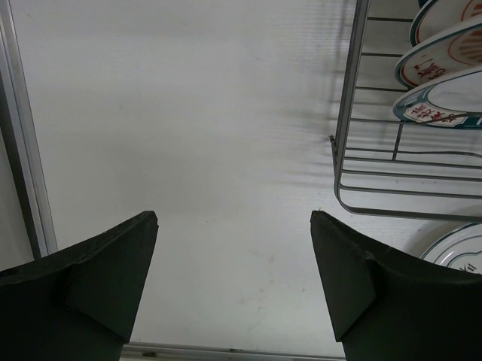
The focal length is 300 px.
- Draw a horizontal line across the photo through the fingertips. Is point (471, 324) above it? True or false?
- false
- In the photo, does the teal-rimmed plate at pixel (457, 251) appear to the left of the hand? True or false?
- false
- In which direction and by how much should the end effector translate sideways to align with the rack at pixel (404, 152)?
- 18.4 cm to the right
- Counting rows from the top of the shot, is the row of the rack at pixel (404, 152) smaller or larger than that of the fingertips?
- smaller
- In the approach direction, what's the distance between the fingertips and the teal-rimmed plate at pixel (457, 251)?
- 7.9 cm
